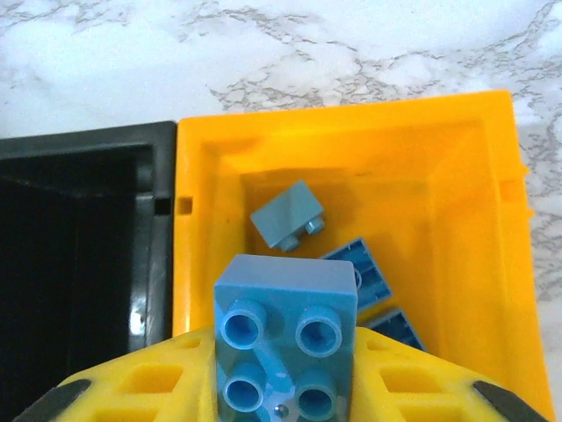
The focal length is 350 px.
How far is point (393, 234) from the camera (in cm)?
18.5
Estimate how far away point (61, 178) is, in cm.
18.3
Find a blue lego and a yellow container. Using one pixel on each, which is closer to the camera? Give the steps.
Blue lego: pixel (286, 330), depth ≈ 7.1 cm
Yellow container: pixel (351, 127), depth ≈ 12.2 cm
Depths: 7.1 < 12.2
Answer: blue lego
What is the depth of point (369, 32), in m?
0.208
